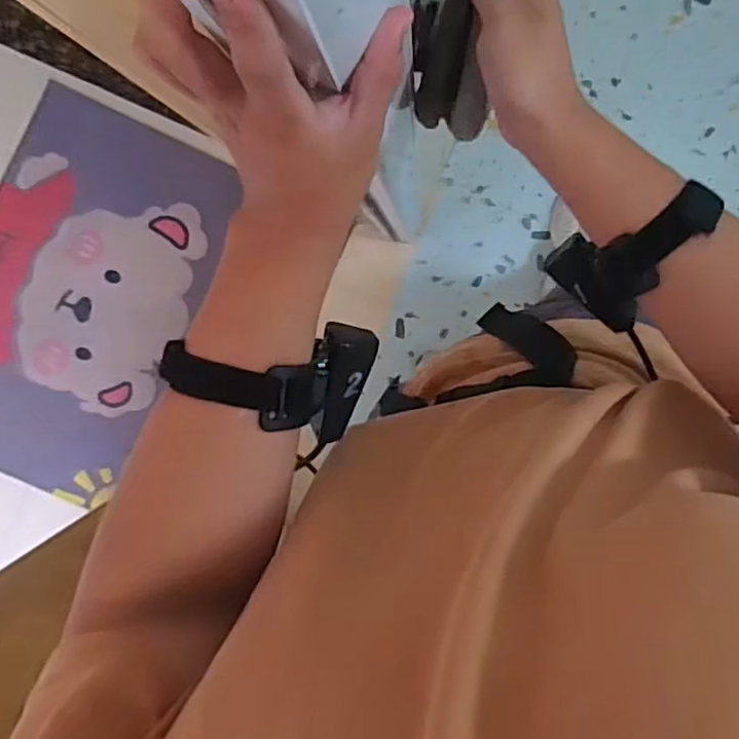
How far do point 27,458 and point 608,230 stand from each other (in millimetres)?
1398

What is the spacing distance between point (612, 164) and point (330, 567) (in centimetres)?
25.1

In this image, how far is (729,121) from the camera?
1.218m

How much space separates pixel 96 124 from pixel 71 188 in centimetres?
13.9

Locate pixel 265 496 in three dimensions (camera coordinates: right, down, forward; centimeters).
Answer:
(-5.0, 6.4, 36.0)

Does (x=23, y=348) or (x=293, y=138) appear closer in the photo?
(x=293, y=138)

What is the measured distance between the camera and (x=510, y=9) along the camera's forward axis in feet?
1.027

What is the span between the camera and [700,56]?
1.242 metres

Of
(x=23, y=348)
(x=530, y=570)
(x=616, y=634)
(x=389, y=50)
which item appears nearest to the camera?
(x=616, y=634)

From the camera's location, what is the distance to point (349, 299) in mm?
1298

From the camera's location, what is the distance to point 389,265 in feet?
4.339

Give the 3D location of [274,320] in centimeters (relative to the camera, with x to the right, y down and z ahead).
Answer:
(-4.6, -2.8, 34.3)

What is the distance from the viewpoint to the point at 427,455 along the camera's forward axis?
0.374 meters

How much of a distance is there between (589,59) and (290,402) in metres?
1.220

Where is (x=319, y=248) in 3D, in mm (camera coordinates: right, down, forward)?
(-24, -65, 336)

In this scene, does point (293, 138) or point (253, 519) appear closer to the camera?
point (293, 138)

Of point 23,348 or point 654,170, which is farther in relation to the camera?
point 23,348

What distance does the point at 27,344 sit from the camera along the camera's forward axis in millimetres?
1393

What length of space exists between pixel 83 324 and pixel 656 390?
4.089ft

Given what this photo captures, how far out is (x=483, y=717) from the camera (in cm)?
19.9

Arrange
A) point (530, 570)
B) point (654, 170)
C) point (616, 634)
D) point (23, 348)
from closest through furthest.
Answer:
point (616, 634), point (530, 570), point (654, 170), point (23, 348)

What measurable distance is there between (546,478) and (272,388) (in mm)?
150

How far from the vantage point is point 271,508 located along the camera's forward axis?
0.365 meters
